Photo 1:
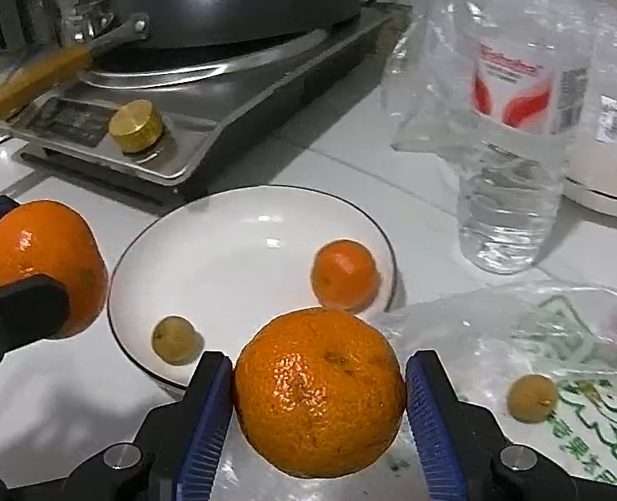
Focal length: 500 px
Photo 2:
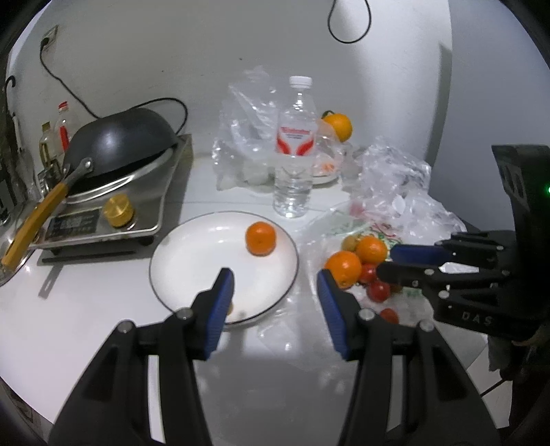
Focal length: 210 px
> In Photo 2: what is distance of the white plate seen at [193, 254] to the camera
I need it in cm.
Approximately 26.6 cm
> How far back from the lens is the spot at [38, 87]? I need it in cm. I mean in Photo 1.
Approximately 40.1 cm
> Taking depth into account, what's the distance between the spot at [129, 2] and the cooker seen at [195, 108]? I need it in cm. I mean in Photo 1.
Approximately 20.0 cm
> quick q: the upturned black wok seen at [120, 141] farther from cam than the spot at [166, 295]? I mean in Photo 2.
Yep
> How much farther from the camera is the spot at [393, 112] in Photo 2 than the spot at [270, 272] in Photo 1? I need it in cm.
29.7 cm
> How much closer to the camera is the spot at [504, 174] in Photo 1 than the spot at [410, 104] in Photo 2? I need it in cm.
33.7 cm
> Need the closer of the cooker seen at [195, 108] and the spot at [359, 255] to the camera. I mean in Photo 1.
The spot at [359, 255]
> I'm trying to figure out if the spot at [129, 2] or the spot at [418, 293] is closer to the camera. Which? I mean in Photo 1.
The spot at [418, 293]
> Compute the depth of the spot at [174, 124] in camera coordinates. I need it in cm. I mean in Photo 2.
Approximately 52.5 cm
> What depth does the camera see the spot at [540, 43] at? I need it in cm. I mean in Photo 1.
Approximately 21.9 cm
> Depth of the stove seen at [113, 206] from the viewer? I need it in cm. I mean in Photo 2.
Approximately 20.2 cm
